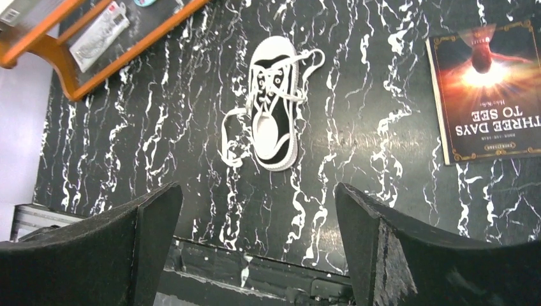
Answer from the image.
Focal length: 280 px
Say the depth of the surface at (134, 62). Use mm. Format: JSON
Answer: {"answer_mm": 661}
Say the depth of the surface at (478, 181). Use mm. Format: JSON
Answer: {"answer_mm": 424}
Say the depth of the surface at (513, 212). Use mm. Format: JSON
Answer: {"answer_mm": 407}
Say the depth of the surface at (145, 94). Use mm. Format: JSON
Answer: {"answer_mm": 643}
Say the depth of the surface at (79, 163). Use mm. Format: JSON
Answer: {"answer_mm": 693}
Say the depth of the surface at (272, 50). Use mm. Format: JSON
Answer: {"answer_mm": 505}
